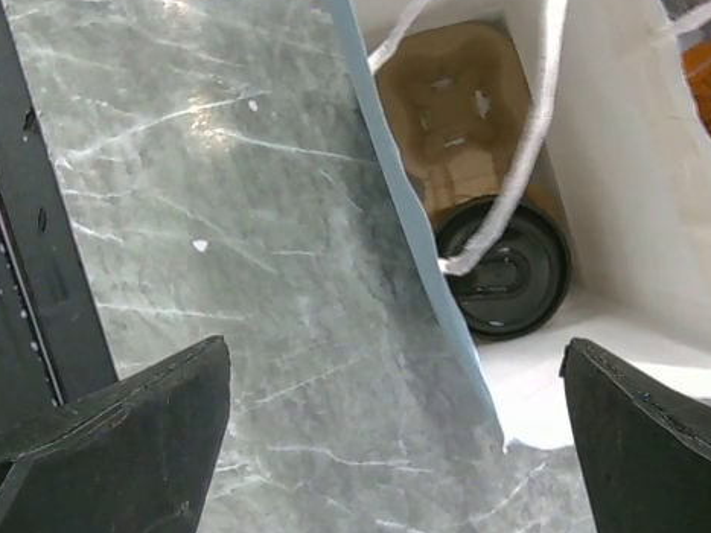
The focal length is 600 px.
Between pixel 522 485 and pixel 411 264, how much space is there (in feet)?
0.706

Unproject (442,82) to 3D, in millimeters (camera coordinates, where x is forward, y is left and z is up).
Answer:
(464, -68, 143)

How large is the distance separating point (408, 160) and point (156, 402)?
1.126ft

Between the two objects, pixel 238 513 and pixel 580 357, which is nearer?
pixel 580 357

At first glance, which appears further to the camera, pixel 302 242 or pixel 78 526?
pixel 302 242

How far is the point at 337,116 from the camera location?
1.509 ft

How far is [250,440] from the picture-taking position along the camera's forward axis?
42.7cm

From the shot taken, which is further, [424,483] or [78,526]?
[424,483]

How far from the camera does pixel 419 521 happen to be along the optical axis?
0.466m

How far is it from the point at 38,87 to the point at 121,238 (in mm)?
105

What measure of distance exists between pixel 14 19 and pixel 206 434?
0.366 m

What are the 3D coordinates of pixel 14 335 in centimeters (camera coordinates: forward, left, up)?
(38.4, 20.6, -4.2)

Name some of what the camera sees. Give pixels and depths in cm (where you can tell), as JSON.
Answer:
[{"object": "white paper bag", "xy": [650, 236]}, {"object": "takeout coffee", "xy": [504, 268], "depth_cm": 33.8}, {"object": "brown pulp carrier", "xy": [445, 114], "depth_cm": 46.4}]

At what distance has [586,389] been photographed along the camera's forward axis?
0.126 metres

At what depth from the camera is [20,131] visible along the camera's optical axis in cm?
39.5

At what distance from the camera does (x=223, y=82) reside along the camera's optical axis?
43.3 cm

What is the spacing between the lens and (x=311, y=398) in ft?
1.452

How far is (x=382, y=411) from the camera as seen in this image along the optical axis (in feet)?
1.511
